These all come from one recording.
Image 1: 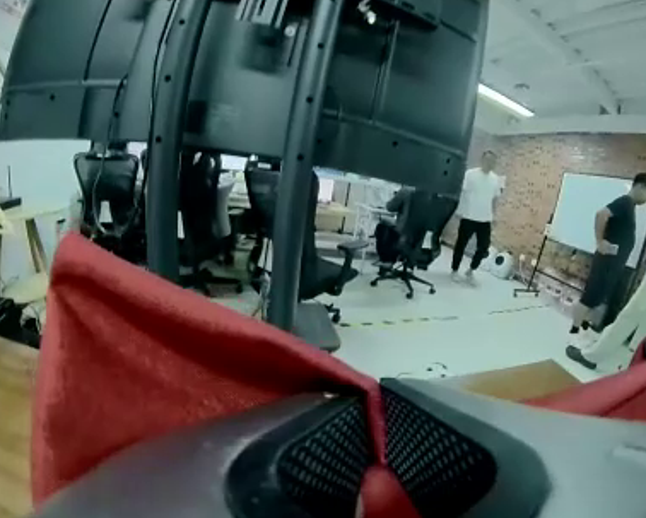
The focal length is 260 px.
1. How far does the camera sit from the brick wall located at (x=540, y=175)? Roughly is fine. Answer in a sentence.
The camera is 286 centimeters from the brick wall located at (x=540, y=175).
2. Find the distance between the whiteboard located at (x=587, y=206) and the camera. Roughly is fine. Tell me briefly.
Approximately 190 centimeters.
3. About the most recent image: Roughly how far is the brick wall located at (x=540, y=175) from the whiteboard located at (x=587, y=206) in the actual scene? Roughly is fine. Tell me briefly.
Around 122 centimeters.
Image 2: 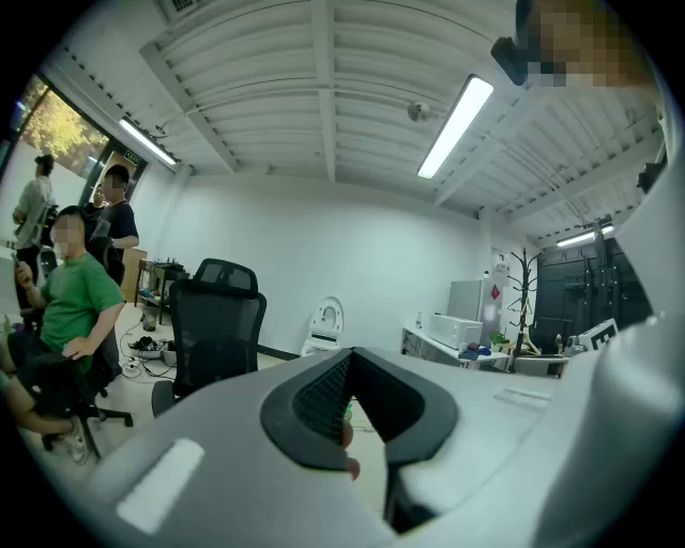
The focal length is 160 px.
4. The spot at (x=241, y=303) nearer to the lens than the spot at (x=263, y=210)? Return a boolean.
true
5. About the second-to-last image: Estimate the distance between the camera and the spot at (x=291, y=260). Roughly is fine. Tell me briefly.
Depth: 44 centimeters.
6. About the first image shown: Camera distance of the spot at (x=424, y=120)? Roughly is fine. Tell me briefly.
Close to 52 centimeters.
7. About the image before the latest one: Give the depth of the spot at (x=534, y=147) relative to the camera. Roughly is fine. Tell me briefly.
Looks like 296 centimeters.
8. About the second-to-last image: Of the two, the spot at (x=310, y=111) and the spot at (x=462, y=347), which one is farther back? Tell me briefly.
That would be the spot at (x=462, y=347).
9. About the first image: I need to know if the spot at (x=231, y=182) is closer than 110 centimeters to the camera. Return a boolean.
false
